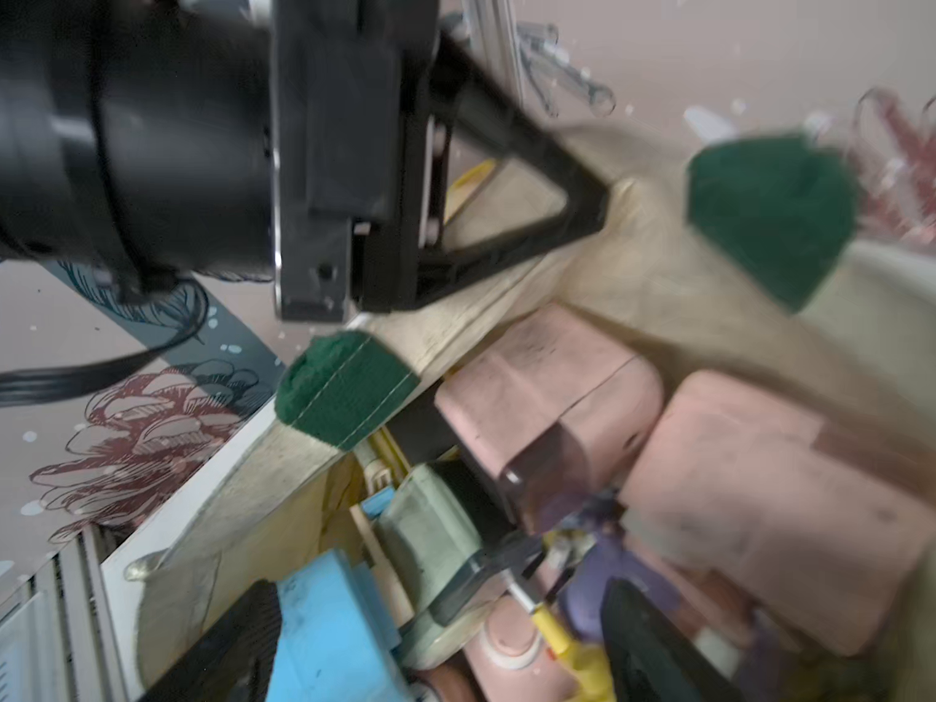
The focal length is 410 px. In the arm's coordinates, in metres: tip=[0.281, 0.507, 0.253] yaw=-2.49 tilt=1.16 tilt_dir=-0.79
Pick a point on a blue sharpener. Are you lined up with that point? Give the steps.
Blue sharpener: at (333, 640)
Going straight down, the gripper lands at: (535, 668)
Gap right in the image ≈ -0.065 m
Gap up in the image ≈ 0.002 m
Image right, in the arm's axes = (cos(yaw), sin(yaw)) = (cos(-2.49), sin(-2.49)) = (-0.795, -0.606)
Image up, in the arm's axes = (-sin(yaw), cos(yaw)) = (0.606, -0.795)
Move = gap right × image right + gap up × image up = -0.065 × (-0.795, -0.606) + 0.002 × (0.606, -0.795) = (0.053, 0.038) m
Target = tip + move = (0.281, 0.507) + (0.053, 0.038) = (0.334, 0.545) m
Length of the move = √(0.053² + 0.038²) = 0.065 m
Lined up (within 0.02 m)? 0.065 ≥ 0.02, so no
